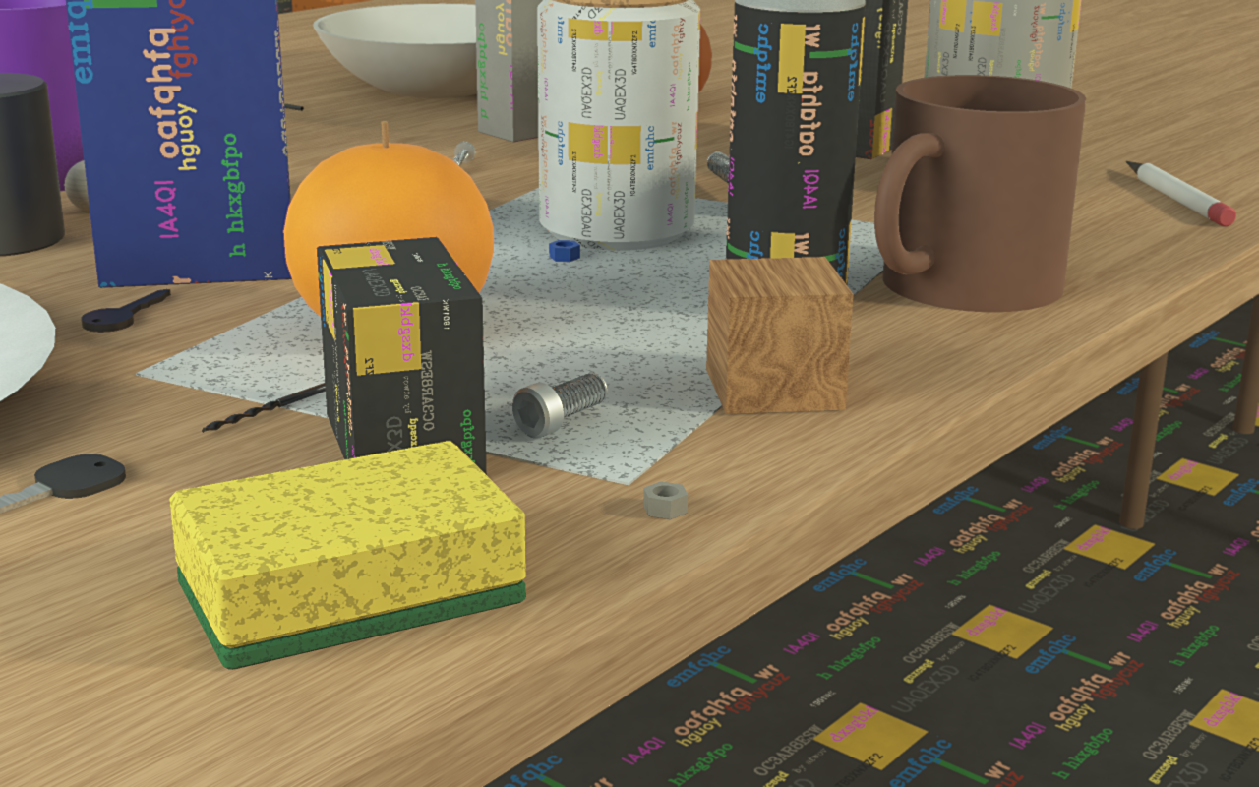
Which has more distance from the camera: the surface at (640,464) or the bolt at (464,152)?
[A] the surface at (640,464)
[B] the bolt at (464,152)
[B]
Say the depth of the key at (69,480).
[A] 299.3 centimeters
[B] 169.2 centimeters
[C] 95.6 centimeters
[D] 54.1 centimeters
[D]
If I'm looking through this camera, how far away is the pen at (1184,194)?
[A] 39.9 centimeters
[B] 87.4 centimeters
[B]
How far away from the viewer does the surface at (1040,55) sit?
[A] 42.9 centimeters
[B] 85.5 centimeters
[C] 21.5 centimeters
[D] 170.3 centimeters
[B]
Estimate the distance from the camera to the surface at (907,149).
[A] 68.2 centimeters
[B] 113.7 centimeters
[A]
distance from camera to the surface at (558,80)?
[A] 114.1 centimeters
[B] 76.7 centimeters
[B]
Measure the straight-line distance from the surface at (907,149) to the pen at (1184,194).
[A] 120.7 centimeters
[B] 26.2 centimeters
[C] 258.9 centimeters
[D] 56.2 centimeters
[B]
Next, the distance between the key at (69,480) and the bolt at (464,152).
[A] 65.6 centimeters
[B] 44.1 centimeters
[C] 97.5 centimeters
[D] 29.7 centimeters
[B]
